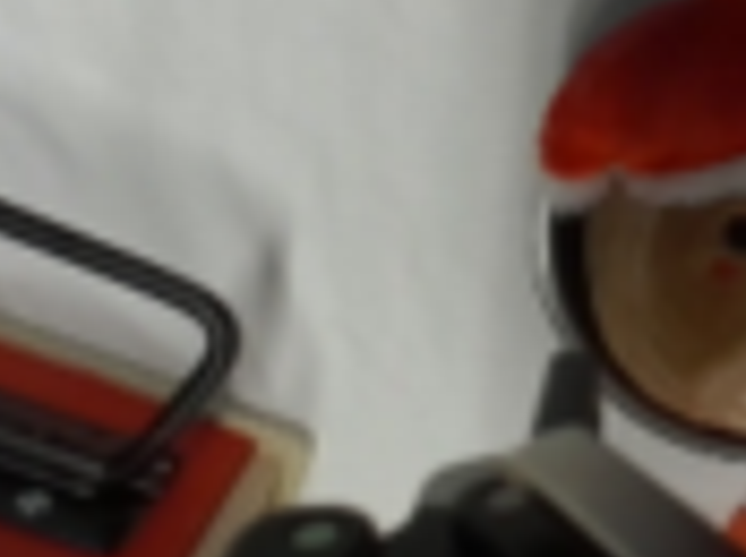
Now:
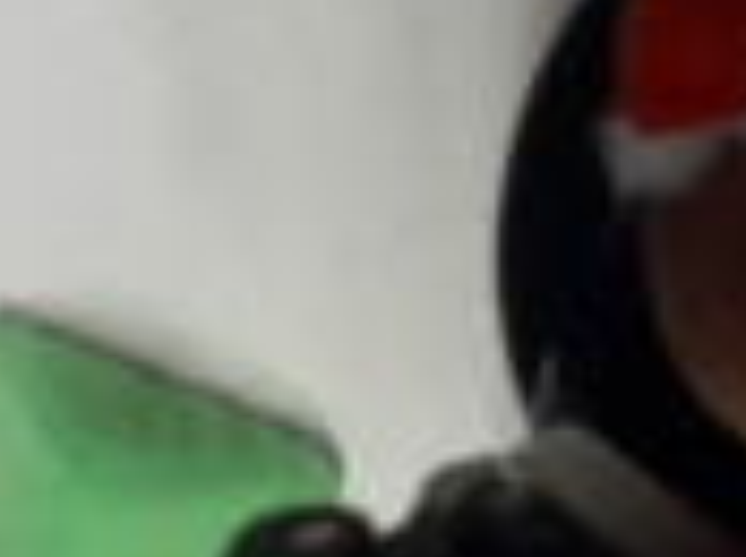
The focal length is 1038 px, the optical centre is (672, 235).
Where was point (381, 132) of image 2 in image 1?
out of view
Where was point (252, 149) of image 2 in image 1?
out of view
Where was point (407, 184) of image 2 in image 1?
out of view
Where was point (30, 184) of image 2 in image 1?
out of view
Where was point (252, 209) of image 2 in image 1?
out of view
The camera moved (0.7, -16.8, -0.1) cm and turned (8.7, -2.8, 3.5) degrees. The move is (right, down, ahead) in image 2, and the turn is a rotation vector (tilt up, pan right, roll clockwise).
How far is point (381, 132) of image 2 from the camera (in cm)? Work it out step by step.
Same point in image 1: out of view, so can't triangulate
Depth ≈ 25.9 cm
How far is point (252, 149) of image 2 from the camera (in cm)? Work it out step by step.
Same point in image 1: out of view, so can't triangulate
Depth ≈ 26.0 cm
